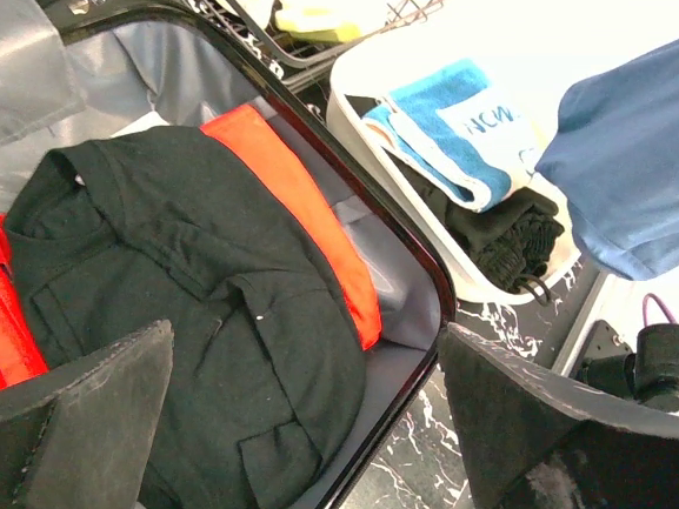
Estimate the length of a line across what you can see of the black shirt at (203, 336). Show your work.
Physical size ≈ 29.6 cm
Opposite edges: (73, 147), (308, 488)
Apparent size = √((308 − 73)² + (488 − 147)²) = 414 px
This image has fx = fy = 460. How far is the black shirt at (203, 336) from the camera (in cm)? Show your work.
Depth = focal length × physical size ÷ apparent size = 460 × 29.6 ÷ 414 = 32.9 cm
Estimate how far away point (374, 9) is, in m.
0.54
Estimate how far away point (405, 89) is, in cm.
55.8
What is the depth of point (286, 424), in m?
0.35
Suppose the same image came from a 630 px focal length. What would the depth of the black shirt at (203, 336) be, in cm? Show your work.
Depth = focal length × physical size ÷ apparent size = 630 × 29.6 ÷ 414 = 45.0 cm
